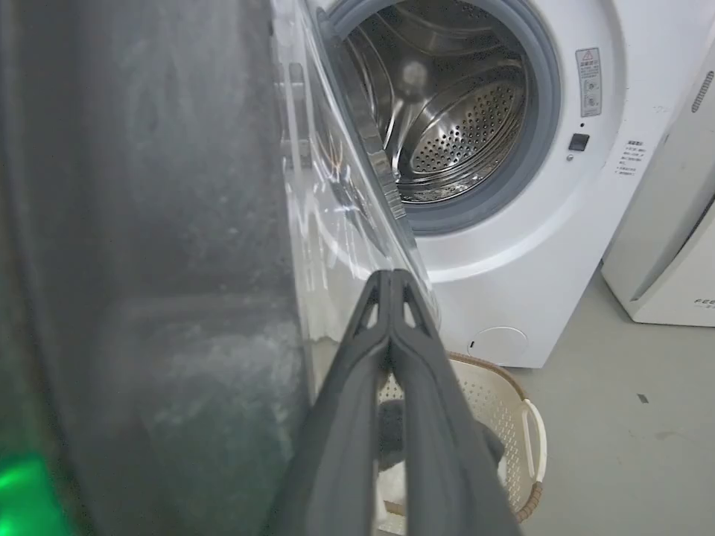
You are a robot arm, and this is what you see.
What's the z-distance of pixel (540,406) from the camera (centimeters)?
66.8 cm

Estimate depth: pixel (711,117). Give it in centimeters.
59.9 cm

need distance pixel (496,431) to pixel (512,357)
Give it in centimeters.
19.8 cm

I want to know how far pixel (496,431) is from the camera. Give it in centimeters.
52.8 cm

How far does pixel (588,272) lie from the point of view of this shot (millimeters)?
546 mm

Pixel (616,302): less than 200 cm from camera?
yes

